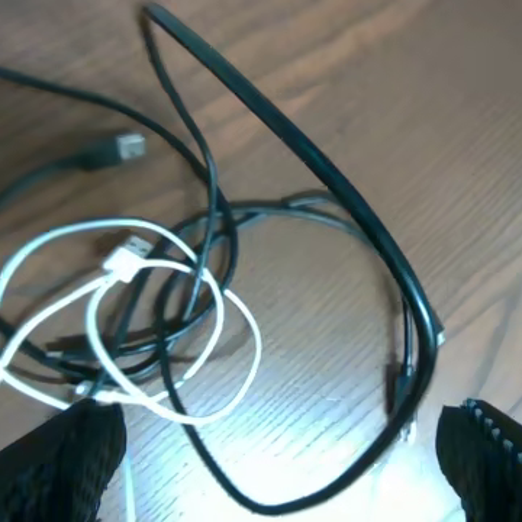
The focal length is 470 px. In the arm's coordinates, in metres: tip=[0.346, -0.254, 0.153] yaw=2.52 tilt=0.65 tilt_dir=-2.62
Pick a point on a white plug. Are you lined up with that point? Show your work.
White plug: pixel (125, 264)
Spot straight below the gripper: (190, 363)
Error right in the picture ≈ -0.034 m
Error up in the picture ≈ 0.049 m
Picture right, in the arm's axes = (cos(yaw), sin(yaw)) = (cos(2.52), sin(2.52)) = (-0.813, 0.582)
Picture up, in the arm's axes = (-sin(yaw), cos(yaw)) = (-0.582, -0.813)
Move = error right × picture right + error up × picture up = -0.034 × (-0.813, 0.582) + 0.049 × (-0.582, -0.813) = (-0.001, -0.060) m
Target = tip + move = (0.346, -0.254) + (-0.001, -0.060) = (0.345, -0.314) m
Distance to move = √((-0.001)² + (-0.060)²) = 0.060 m
Lined up (within 0.02 m)? 0.060 ≥ 0.02, so no
